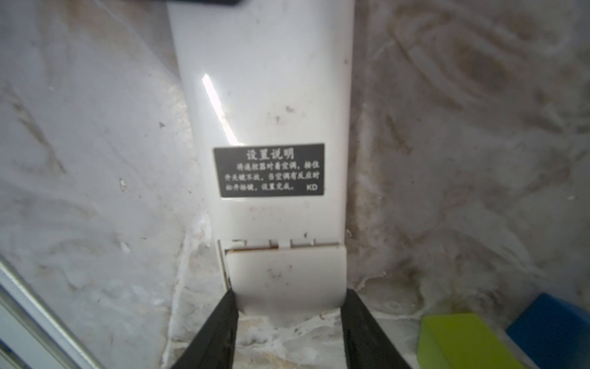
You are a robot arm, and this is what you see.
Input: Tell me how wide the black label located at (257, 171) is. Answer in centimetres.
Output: 1.6 centimetres
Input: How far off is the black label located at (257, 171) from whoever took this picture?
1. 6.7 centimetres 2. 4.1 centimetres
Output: 1. 6.7 centimetres
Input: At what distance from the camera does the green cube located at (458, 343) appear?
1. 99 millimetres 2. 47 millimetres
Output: 1. 99 millimetres
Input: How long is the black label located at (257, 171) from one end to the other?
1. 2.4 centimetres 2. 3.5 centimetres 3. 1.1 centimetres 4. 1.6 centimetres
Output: 2. 3.5 centimetres
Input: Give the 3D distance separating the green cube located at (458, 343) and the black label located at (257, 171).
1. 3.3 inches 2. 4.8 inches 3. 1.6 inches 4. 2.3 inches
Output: 2. 4.8 inches
